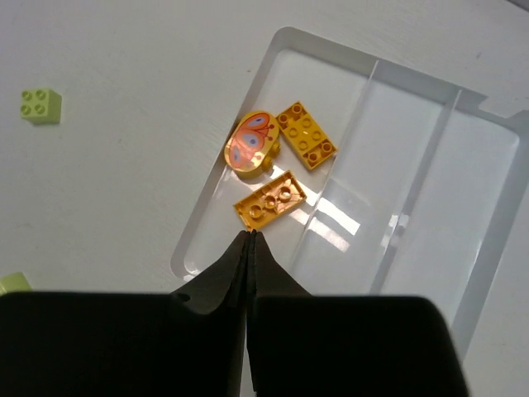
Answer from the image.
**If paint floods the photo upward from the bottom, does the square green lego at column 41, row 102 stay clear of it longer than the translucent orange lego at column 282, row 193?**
yes

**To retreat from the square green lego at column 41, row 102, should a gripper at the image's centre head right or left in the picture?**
right

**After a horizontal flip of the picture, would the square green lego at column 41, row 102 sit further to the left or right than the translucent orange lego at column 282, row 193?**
right

